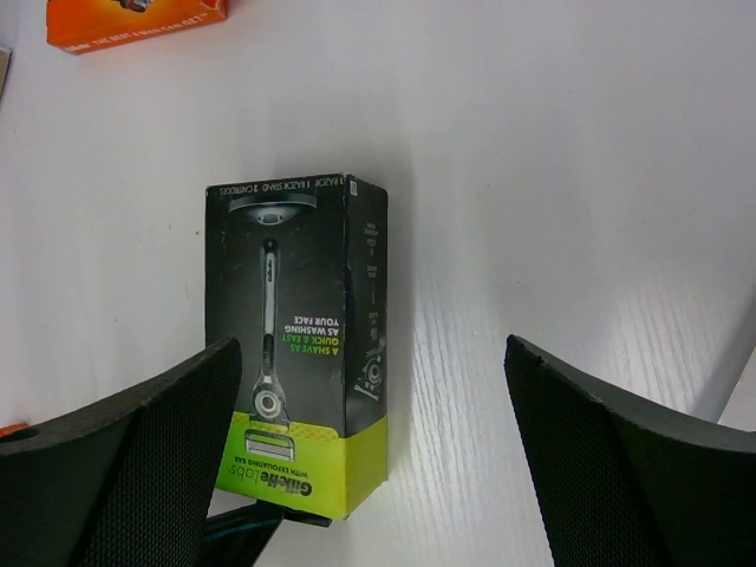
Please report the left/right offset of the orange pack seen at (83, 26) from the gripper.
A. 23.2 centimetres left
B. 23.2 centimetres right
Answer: A. 23.2 centimetres left
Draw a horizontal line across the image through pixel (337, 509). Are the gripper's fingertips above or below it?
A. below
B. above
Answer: B. above
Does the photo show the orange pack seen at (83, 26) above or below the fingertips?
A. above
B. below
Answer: A. above
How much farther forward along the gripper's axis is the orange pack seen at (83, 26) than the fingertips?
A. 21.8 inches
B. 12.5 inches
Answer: B. 12.5 inches
